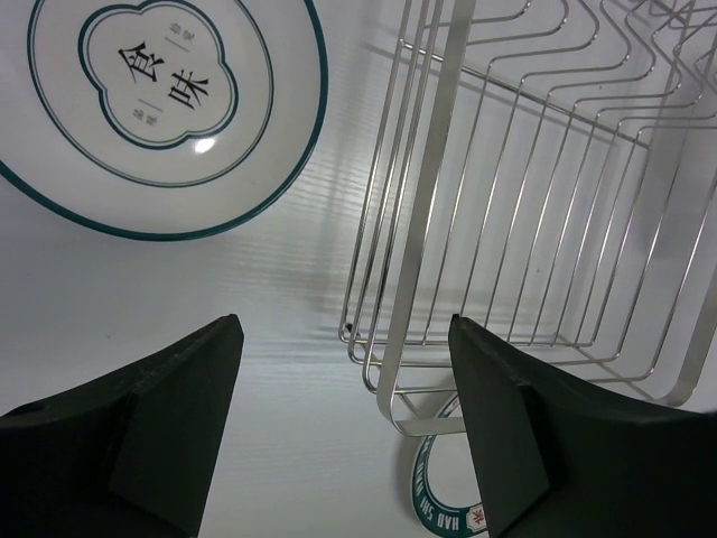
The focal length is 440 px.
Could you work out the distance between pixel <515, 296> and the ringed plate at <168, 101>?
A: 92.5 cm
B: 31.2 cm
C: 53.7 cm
B: 31.2 cm
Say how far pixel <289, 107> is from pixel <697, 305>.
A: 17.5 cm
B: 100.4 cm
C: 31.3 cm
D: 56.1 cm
D: 56.1 cm
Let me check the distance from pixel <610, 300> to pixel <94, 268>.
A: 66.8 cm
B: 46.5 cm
B: 46.5 cm
